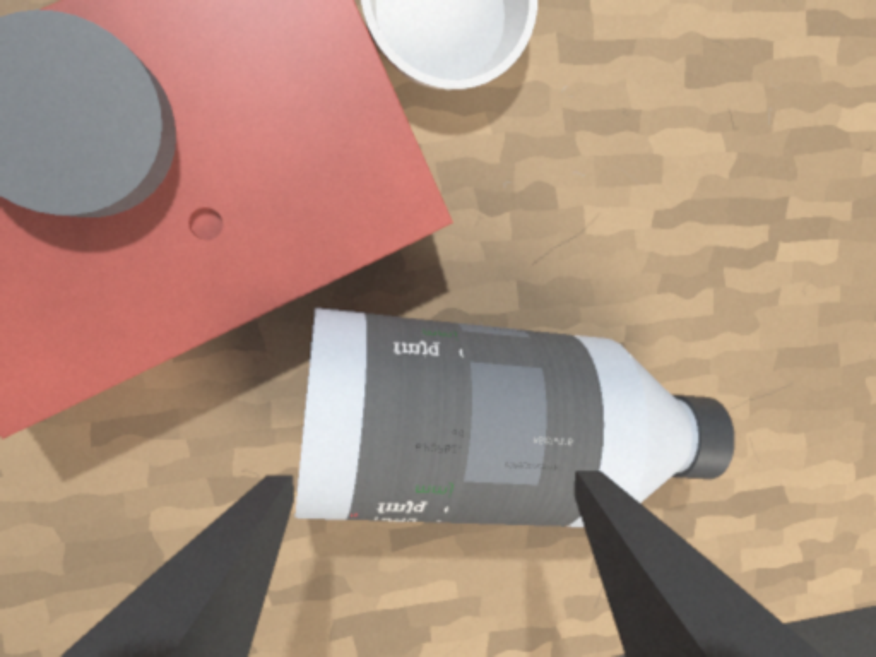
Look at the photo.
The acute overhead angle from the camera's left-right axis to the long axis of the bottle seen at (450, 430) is 7°.
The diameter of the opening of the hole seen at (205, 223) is 0.4 inches.
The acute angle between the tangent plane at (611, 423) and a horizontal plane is 20°.
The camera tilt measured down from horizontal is 76°.
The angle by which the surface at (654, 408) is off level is 45°.
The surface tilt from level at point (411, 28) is 0°.
